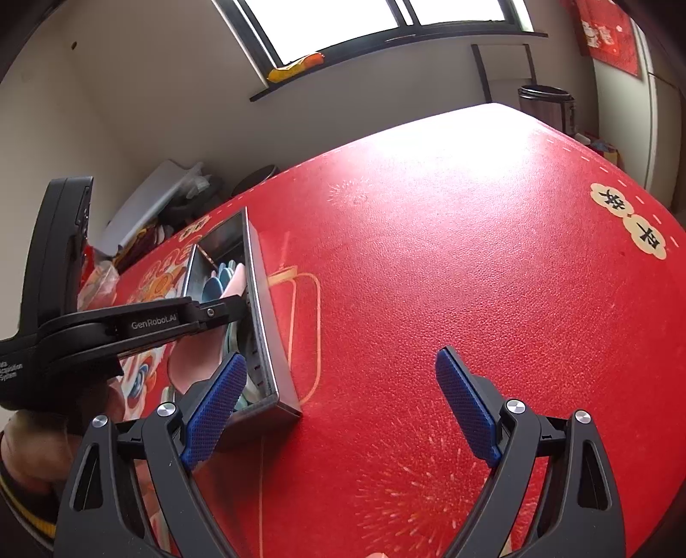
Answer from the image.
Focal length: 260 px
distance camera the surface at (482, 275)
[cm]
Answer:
Approximately 16.8 centimeters
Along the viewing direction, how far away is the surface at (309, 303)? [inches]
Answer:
Approximately 8.7 inches
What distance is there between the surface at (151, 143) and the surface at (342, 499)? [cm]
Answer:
Approximately 155.5 centimeters
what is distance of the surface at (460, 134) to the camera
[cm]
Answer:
Approximately 32.4 centimeters
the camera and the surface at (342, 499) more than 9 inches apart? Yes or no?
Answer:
No
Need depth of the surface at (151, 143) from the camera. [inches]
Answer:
Approximately 38.3 inches
